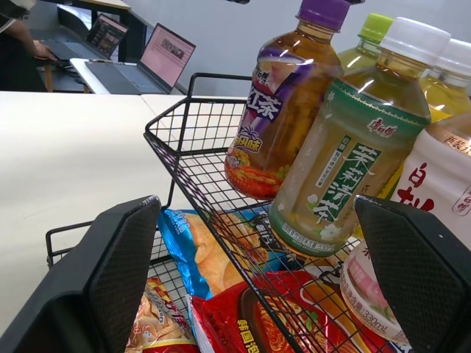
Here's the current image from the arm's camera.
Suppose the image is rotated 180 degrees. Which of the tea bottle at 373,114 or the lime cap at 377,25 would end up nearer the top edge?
The tea bottle.
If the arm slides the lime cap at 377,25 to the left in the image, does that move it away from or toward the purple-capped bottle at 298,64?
Toward.
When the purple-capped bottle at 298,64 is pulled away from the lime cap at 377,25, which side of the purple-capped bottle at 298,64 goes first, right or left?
Left.
